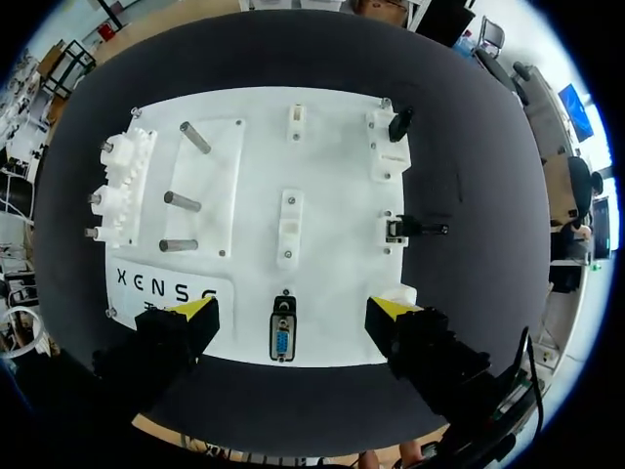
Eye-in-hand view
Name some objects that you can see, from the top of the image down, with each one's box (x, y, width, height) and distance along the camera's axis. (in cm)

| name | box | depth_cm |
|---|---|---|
| white task board | [106, 87, 297, 280] | 15.8 |
| white plastic bracket | [287, 104, 20, 39] | 15.2 |
| white plastic bracket | [366, 109, 45, 74] | 14.2 |
| metal peg | [180, 121, 31, 33] | 11.2 |
| white plastic bracket | [276, 190, 28, 80] | 15.6 |
| metal peg | [164, 191, 37, 22] | 10.7 |
| white plastic bracket | [376, 210, 33, 44] | 15.8 |
| metal peg | [159, 239, 39, 13] | 10.5 |

